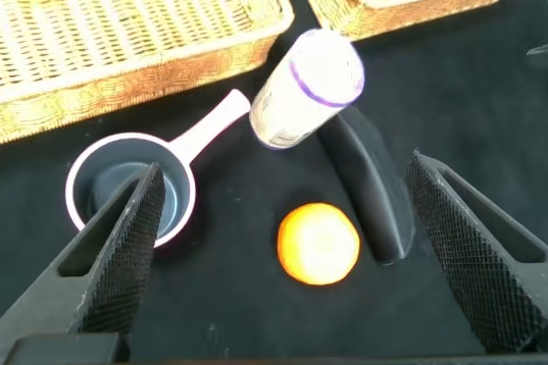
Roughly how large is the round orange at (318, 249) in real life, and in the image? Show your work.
Physical size ~ 7.1 cm
Opposite edges: (318, 203), (318, 284)
Size in the image = 284 - 203 = 81 px
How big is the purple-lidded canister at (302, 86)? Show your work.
Physical size ~ 11.5 cm
Opposite edges: (252, 125), (354, 48)
Size in the image = sqrt((354 - 252)**2 + (125 - 48)**2) = 128 px
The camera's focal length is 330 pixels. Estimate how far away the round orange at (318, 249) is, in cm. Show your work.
Distance from the camera = focal length * physical size / size in the image = 330 * 7.1 / 81 = 28.9 cm
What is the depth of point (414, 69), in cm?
43.7
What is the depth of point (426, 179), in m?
0.11
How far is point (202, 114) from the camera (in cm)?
32.7
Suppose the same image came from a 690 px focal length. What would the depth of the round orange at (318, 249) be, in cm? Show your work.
Distance from the camera = focal length * physical size / size in the image = 690 * 7.1 / 81 = 60.5 cm
